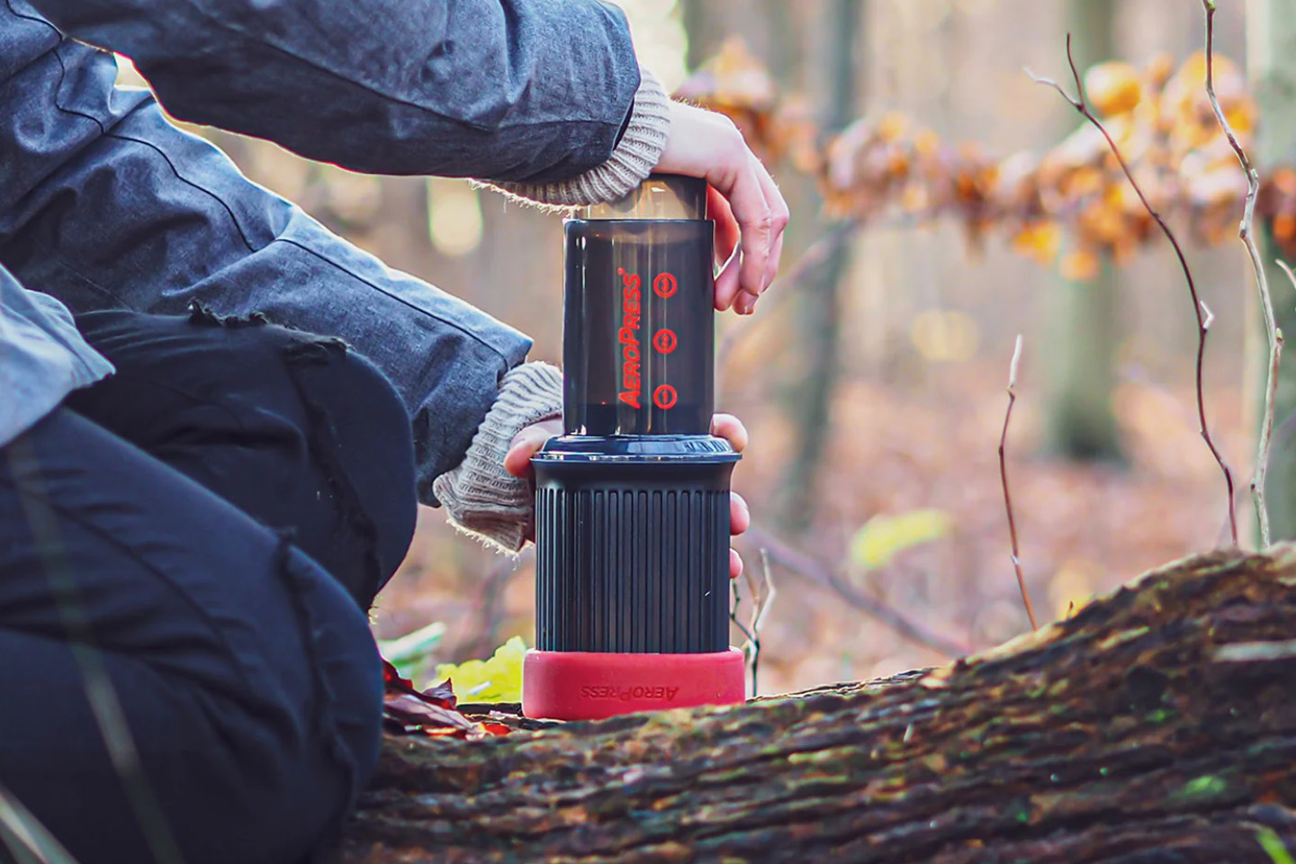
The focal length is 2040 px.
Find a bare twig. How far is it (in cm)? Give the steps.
Pixel: (1183, 263)
Edge pixels: (1069, 34), (1237, 543)
Span in pixels = sqrt((1237 - 1069)**2 + (543 - 34)**2) = 536 px
Real span ~ 23.8 cm
Depth = focal length * real span / span in pixels = 2040 * 23.8 / 536 = 90.6 cm
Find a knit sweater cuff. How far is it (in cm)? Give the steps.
Pixel: (485, 462)
Edge pixels: (474, 534), (536, 363)
Span in pixels = sqrt((536 - 474)**2 + (534 - 363)**2) = 182 px
Real span ~ 8.6 cm
Depth = focal length * real span / span in pixels = 2040 * 8.6 / 182 = 96.4 cm
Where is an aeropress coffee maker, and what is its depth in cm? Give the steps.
Pixel: (635, 471)
Edge pixels: (624, 711), (647, 179)
Span in pixels = sqrt((647 - 624)**2 + (711 - 179)**2) = 532 px
Real span ~ 23.0 cm
Depth = focal length * real span / span in pixels = 2040 * 23.0 / 532 = 88.2 cm
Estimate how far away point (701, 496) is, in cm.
87.5
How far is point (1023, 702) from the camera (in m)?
0.717
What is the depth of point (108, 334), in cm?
80.0
